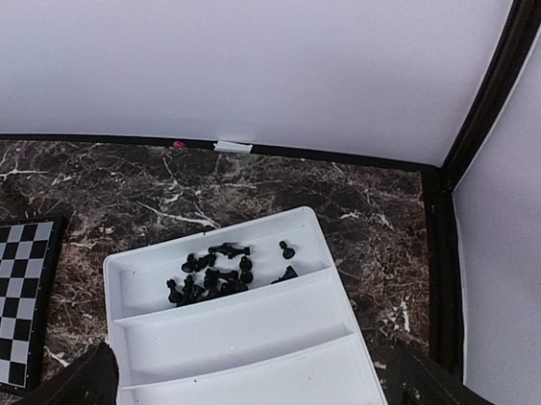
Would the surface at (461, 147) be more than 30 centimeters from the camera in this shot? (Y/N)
Y
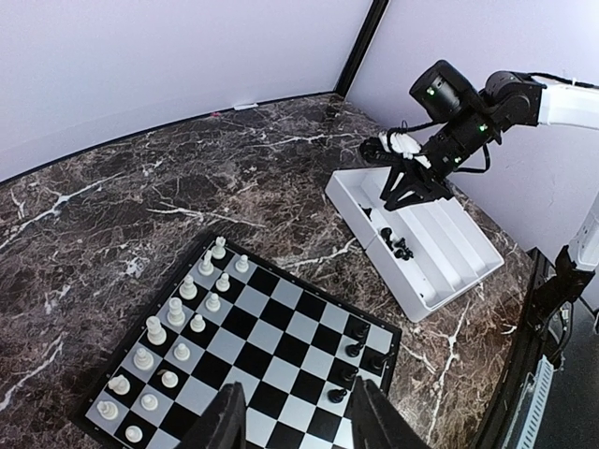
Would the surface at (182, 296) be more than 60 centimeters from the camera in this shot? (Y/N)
N
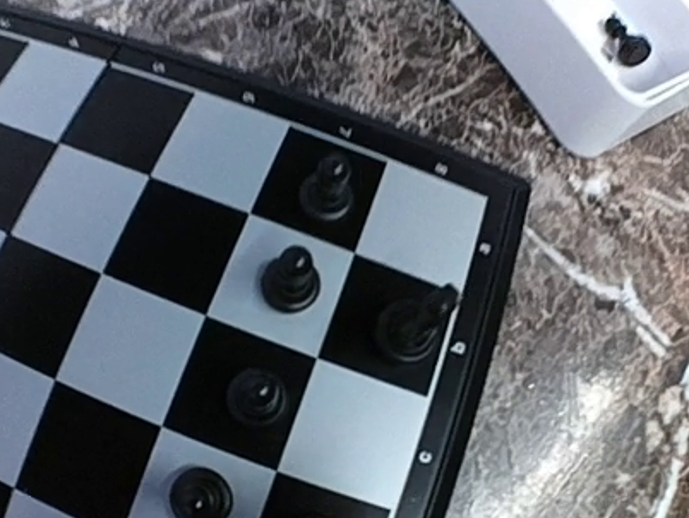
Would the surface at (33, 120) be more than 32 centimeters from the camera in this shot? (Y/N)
N
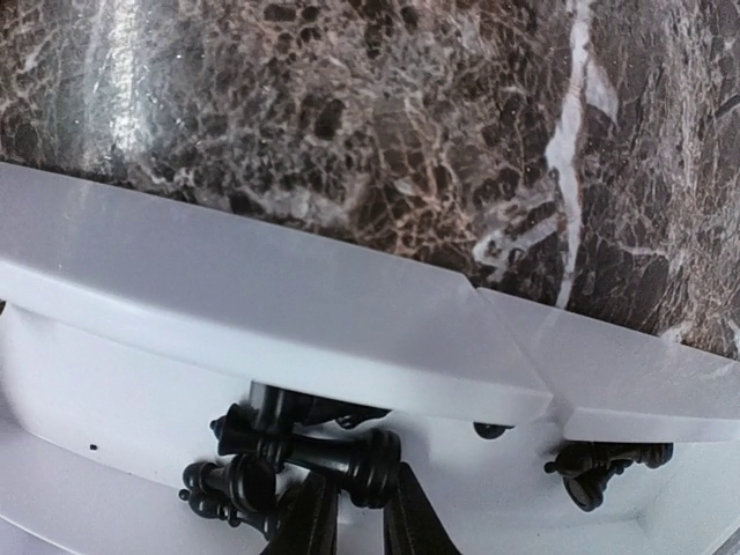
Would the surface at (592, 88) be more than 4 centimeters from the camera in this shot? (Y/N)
Y
